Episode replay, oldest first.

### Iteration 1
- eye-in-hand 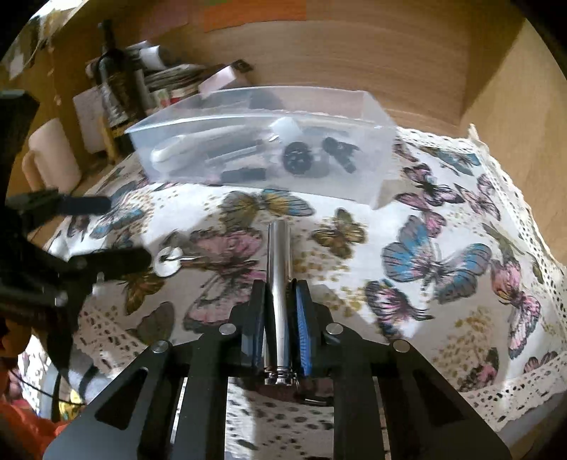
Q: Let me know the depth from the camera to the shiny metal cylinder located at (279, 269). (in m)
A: About 0.121 meters.
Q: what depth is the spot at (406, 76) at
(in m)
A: Depth: 0.269 meters.
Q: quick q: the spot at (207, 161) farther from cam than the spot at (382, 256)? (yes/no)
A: Yes.
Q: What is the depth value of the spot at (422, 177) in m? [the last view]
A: It's 0.208 meters away.

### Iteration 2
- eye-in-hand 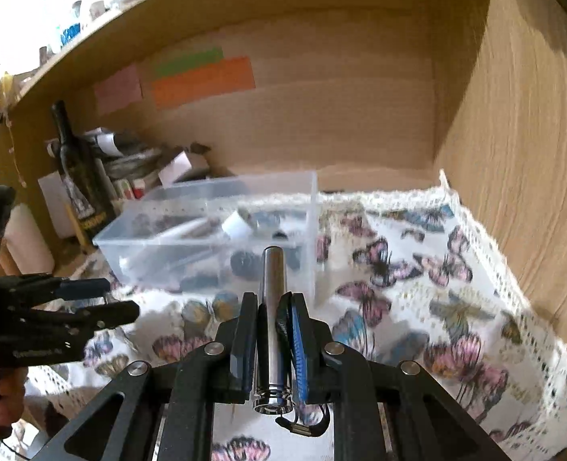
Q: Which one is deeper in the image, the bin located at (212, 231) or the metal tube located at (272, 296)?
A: The bin, by depth.

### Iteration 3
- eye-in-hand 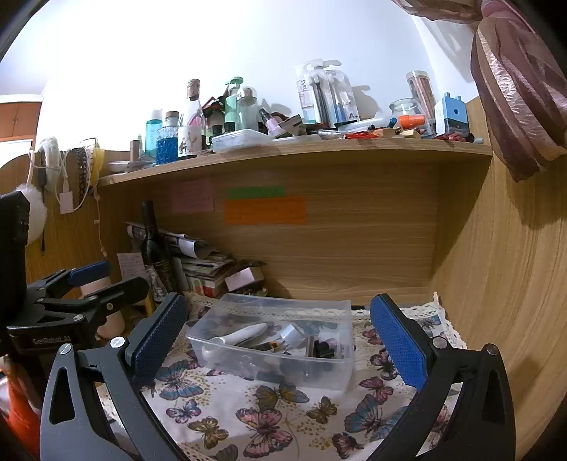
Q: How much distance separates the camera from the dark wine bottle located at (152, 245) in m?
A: Looks like 0.416 meters.
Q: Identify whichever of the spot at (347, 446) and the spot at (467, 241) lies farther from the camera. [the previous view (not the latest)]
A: It's the spot at (467, 241).
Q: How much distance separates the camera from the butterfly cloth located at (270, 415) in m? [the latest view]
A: Approximately 0.227 meters.
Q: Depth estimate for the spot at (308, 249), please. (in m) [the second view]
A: Close to 0.196 meters.
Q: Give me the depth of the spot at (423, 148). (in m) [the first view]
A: The depth is 0.268 meters.
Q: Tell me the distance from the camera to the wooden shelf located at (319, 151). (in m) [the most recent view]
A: Its depth is about 0.259 meters.
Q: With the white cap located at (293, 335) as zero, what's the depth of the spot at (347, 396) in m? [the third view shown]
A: My estimate is -0.115 meters.
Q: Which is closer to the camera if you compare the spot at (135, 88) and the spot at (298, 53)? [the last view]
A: The spot at (298, 53) is in front.
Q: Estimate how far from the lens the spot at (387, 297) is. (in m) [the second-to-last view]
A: Estimated at 0.222 meters.
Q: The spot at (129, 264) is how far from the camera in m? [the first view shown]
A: About 0.107 meters from the camera.
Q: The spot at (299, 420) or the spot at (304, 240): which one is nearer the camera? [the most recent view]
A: It looks like the spot at (299, 420) is nearer.
